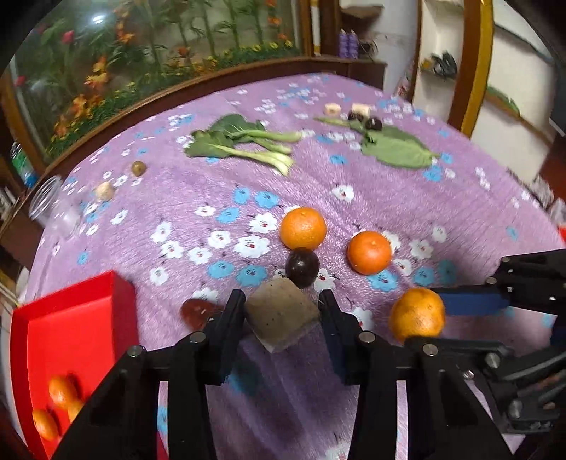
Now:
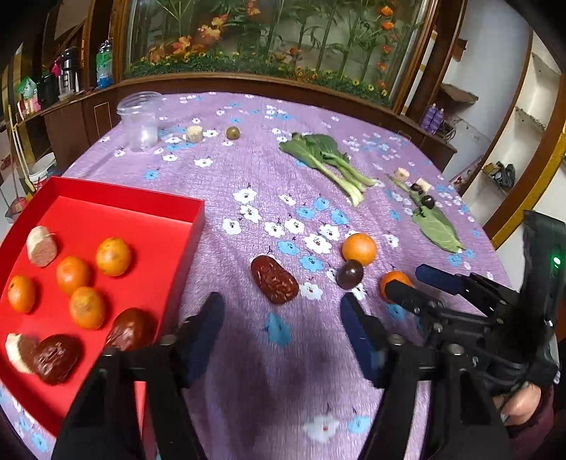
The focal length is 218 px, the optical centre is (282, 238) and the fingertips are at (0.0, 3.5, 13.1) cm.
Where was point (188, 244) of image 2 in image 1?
[115, 319]
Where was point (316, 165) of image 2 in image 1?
[227, 152]
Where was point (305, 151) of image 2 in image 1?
[210, 145]
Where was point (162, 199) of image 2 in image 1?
[83, 287]
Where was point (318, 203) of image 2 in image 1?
[239, 196]
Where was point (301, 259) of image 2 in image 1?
[239, 275]
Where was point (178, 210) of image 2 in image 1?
[97, 290]
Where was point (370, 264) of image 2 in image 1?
[327, 238]
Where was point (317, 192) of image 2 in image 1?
[232, 184]
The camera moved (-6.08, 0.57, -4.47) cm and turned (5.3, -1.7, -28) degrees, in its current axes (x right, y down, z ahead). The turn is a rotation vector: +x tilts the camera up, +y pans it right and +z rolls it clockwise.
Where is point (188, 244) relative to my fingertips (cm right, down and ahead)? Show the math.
Same point in image 1: (115, 319)
Lens distortion: too large to triangulate
Depth ≈ 15.9 cm
Right of the camera ≈ -7.4 cm
Down from the camera ≈ 0.5 cm
Offset = (right, down, depth) − fingertips = (-7.4, 0.5, 15.9) − (0.0, 3.5, 13.1) = (-7.4, -3.0, 2.8) cm
Would the fingertips close on that exact spot? no
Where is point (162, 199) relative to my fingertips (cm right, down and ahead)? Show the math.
Same point in image 1: (83, 287)
Lens distortion: too large to triangulate
Depth ≈ 18.1 cm
Right of the camera ≈ -11.4 cm
Down from the camera ≈ -3.7 cm
Offset = (right, down, depth) − fingertips = (-11.4, -3.7, 18.1) − (0.0, 3.5, 13.1) = (-11.4, -7.2, 5.0) cm
Would the fingertips close on that exact spot? no
